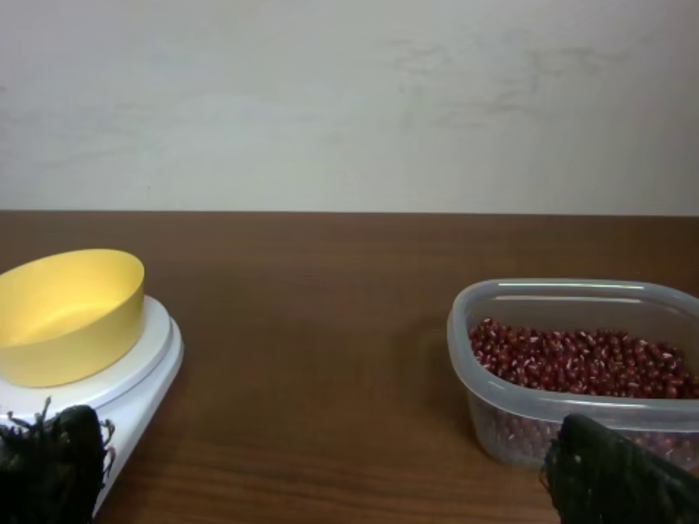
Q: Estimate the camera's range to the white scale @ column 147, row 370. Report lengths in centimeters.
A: Around 32.3cm
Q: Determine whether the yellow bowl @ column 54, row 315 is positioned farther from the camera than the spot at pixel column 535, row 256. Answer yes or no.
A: No
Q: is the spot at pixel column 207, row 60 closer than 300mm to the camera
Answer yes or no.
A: No
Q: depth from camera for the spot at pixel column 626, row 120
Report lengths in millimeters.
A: Around 550mm
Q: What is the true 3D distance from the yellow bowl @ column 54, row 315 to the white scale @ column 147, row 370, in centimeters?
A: Around 10.5cm
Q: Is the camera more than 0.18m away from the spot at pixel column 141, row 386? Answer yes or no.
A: Yes
